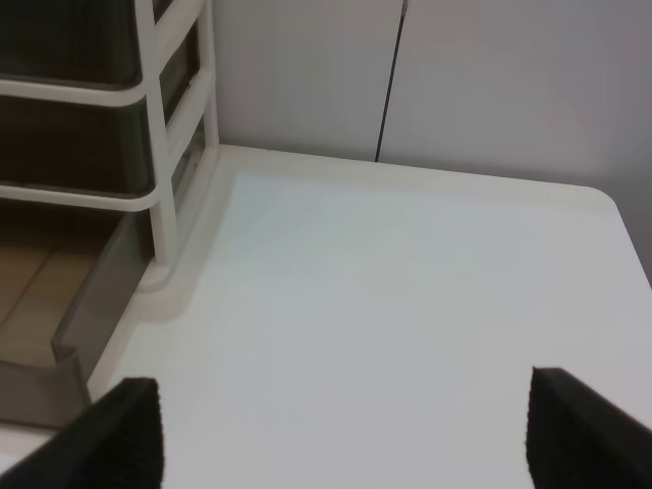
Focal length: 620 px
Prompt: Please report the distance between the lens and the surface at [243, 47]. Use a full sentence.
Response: Seen from the camera, the surface at [243, 47] lies at a depth of 0.625 meters.

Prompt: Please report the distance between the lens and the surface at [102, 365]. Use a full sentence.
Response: Seen from the camera, the surface at [102, 365] lies at a depth of 0.460 meters.

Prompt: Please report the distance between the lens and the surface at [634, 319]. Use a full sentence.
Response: Seen from the camera, the surface at [634, 319] lies at a depth of 0.550 meters.

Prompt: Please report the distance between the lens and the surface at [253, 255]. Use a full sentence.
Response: Seen from the camera, the surface at [253, 255] lies at a depth of 0.560 meters.

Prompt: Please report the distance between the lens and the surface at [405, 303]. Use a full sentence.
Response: Seen from the camera, the surface at [405, 303] lies at a depth of 0.537 meters.

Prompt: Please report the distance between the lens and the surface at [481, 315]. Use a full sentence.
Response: Seen from the camera, the surface at [481, 315] lies at a depth of 0.535 meters.

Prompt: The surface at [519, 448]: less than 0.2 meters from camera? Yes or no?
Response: No.

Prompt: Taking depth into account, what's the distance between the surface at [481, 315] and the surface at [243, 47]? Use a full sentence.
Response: A straight line from the surface at [481, 315] to the surface at [243, 47] would be 0.349 meters long.

